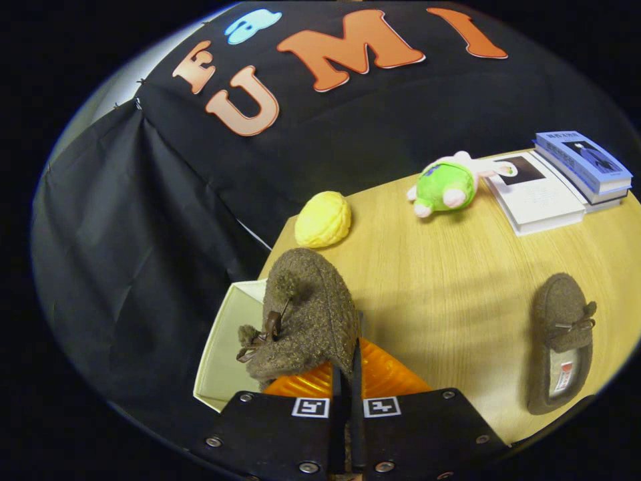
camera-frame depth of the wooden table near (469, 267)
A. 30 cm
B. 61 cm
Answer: A
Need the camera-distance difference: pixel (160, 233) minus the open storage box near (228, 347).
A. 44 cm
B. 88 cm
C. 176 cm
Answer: A
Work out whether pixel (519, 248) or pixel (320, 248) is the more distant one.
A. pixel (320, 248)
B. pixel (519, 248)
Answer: A
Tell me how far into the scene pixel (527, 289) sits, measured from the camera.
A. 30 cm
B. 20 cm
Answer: B
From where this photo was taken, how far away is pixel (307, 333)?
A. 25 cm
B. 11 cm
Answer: B
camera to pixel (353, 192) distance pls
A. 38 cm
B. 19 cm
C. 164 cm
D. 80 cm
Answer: D
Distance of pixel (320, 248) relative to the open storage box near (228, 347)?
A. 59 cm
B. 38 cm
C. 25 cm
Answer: B
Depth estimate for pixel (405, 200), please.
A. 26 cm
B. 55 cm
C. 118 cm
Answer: B
